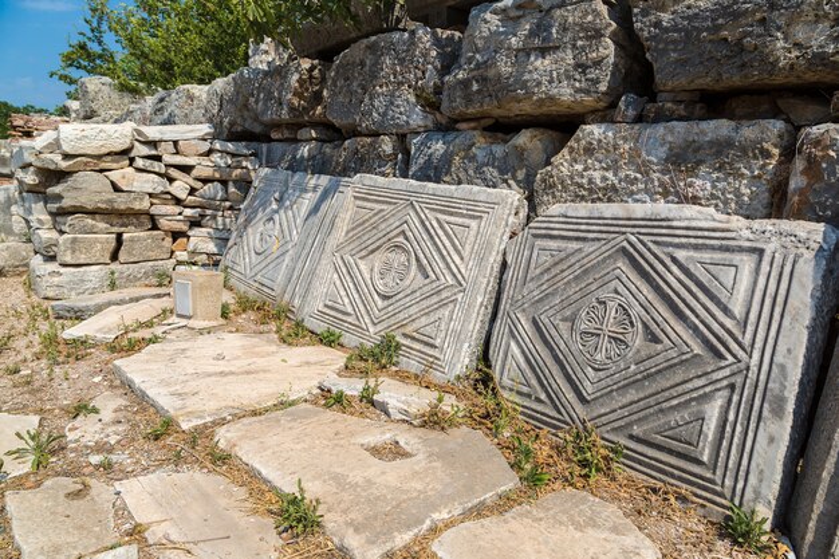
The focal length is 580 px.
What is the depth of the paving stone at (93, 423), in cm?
242.3
